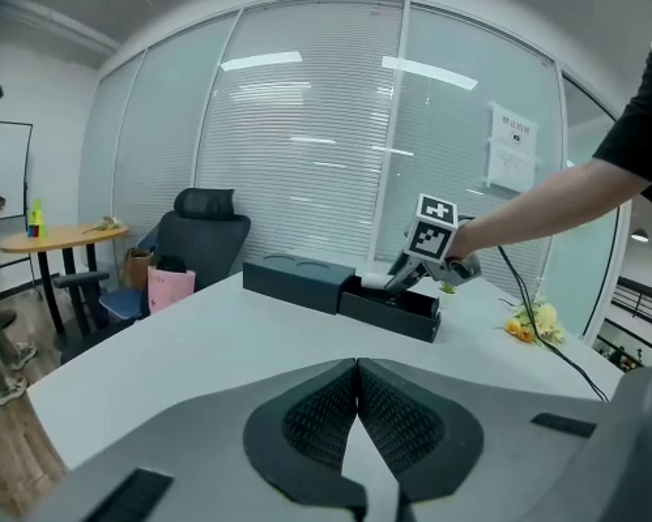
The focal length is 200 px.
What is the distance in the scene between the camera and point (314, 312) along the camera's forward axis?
0.409 meters

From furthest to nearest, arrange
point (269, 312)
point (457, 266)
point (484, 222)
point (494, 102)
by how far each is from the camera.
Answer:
point (494, 102) > point (269, 312) > point (457, 266) > point (484, 222)

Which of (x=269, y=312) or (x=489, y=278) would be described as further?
(x=489, y=278)

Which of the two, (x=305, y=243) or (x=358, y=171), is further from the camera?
(x=305, y=243)

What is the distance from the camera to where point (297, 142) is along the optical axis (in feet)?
3.115

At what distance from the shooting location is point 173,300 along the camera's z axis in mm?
726

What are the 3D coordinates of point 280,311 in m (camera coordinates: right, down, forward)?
(-0.095, 0.103, 0.401)

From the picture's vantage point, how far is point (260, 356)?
0.871 ft

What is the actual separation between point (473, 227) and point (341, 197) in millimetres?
768

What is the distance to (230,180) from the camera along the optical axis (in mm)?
1063

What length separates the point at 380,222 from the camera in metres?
0.950

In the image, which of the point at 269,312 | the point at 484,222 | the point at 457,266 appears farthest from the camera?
the point at 269,312

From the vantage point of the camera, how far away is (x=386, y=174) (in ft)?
2.894

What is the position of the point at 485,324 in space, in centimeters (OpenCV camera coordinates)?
(39.8, 16.2, 38.8)

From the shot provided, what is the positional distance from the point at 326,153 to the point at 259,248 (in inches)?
24.63

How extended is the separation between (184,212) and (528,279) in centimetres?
203.0

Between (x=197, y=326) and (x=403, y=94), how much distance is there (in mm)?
1242

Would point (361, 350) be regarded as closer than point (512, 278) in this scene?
Yes

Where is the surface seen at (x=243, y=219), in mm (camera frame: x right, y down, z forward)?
(-422, -209, 984)

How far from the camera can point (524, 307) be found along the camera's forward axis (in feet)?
1.092

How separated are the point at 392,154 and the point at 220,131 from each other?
1003 millimetres

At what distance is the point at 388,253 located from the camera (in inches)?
38.55

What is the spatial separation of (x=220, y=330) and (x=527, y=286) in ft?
4.940
